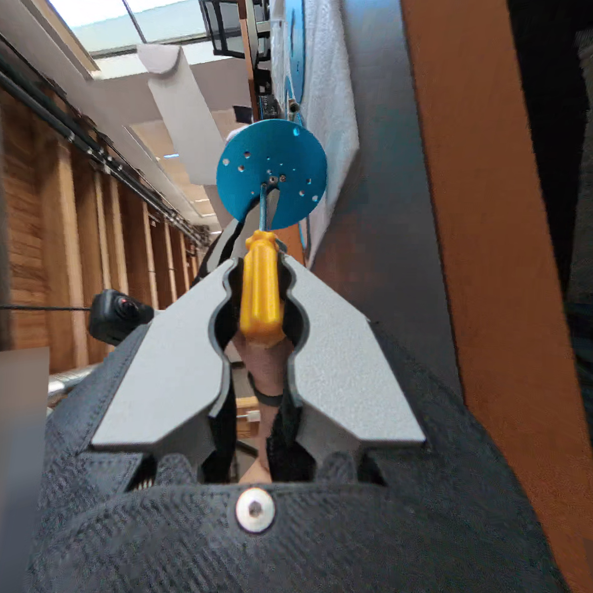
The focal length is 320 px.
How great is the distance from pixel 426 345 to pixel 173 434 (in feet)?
0.278

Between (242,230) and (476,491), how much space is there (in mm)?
207

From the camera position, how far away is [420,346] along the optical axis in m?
0.119

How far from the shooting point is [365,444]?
0.066m

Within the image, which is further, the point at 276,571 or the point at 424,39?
the point at 424,39

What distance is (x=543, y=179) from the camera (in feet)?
0.623

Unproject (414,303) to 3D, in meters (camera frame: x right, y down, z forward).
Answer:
(0.041, 0.002, 0.120)

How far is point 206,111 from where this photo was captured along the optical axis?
545 mm

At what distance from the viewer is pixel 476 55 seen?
0.102 meters

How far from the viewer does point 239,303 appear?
0.128 metres

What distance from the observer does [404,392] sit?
0.078m

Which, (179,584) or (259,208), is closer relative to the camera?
(179,584)

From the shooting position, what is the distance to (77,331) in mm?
3558

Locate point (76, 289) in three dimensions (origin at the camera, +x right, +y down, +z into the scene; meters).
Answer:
(-2.686, -0.092, 3.648)

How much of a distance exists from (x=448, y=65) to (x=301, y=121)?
0.803ft

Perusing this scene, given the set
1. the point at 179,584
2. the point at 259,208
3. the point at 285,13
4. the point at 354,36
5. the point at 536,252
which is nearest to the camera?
the point at 179,584

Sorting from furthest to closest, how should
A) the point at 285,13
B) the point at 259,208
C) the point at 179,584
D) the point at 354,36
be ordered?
the point at 285,13 → the point at 259,208 → the point at 354,36 → the point at 179,584

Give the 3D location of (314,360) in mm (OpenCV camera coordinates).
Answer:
(4, 16, 84)

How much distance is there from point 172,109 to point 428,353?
1.991 ft

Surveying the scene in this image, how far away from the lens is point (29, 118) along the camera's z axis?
3.493 meters

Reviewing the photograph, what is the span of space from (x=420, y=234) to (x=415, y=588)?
8.8 centimetres

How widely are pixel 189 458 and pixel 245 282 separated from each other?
7.6 cm

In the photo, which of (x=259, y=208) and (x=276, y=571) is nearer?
(x=276, y=571)
